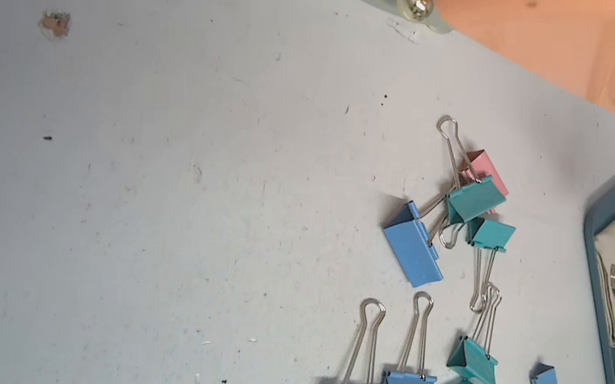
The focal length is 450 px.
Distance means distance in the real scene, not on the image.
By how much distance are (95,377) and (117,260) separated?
0.149ft

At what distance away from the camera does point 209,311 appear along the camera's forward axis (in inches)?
10.23

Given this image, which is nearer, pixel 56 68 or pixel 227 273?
pixel 56 68

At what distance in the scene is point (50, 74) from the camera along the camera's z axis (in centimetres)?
22.7

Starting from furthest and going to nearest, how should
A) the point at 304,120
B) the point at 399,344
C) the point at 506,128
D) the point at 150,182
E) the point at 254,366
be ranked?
the point at 506,128 > the point at 399,344 > the point at 304,120 > the point at 254,366 > the point at 150,182

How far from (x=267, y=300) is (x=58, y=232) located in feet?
0.328

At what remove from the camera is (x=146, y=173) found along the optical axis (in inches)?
9.67

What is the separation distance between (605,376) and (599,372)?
2.3 centimetres

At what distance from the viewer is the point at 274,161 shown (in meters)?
0.281

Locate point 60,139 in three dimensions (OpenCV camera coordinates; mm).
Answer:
(-95, -21, 229)

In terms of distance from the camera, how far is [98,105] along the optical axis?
0.773ft

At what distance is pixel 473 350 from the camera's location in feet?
1.202

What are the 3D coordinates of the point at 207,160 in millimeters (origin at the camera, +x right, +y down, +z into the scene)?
(-47, -15, 260)

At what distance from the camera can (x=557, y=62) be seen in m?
0.122

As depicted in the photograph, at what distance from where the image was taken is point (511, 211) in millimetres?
423

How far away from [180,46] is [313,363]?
0.597 feet

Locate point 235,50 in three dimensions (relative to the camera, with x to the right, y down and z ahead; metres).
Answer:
(-0.035, -0.073, 0.269)

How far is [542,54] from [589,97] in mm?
48

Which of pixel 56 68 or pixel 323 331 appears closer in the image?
pixel 56 68

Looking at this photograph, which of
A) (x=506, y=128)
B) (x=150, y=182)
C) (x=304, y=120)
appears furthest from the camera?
(x=506, y=128)

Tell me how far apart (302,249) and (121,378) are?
0.101m

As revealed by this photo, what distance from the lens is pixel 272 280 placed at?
27.9 cm

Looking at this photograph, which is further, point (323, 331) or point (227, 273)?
point (323, 331)
